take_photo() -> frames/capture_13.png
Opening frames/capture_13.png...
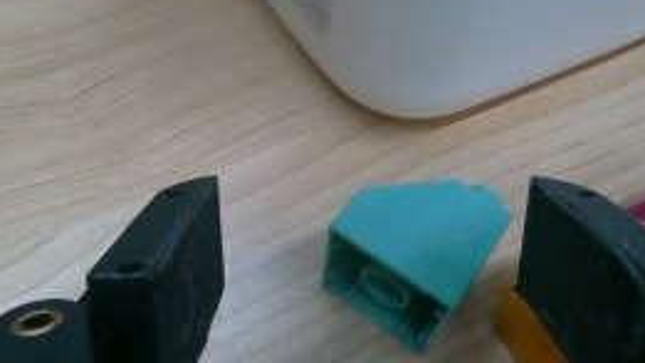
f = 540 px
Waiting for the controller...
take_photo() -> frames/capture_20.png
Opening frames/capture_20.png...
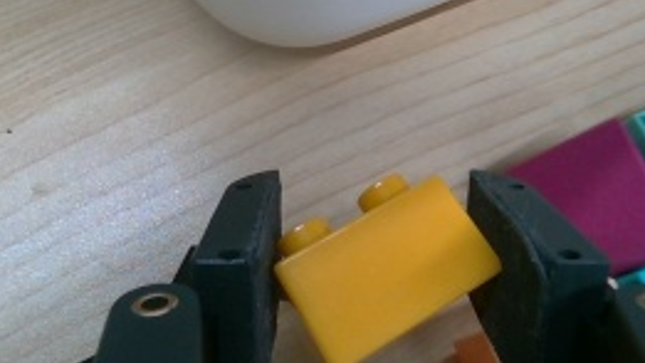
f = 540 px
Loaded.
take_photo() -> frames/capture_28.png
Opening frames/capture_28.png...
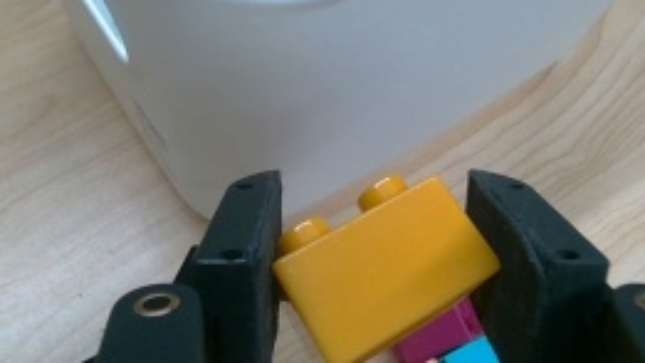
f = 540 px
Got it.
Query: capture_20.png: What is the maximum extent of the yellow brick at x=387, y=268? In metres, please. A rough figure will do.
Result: Roughly 0.03 m at its longest.
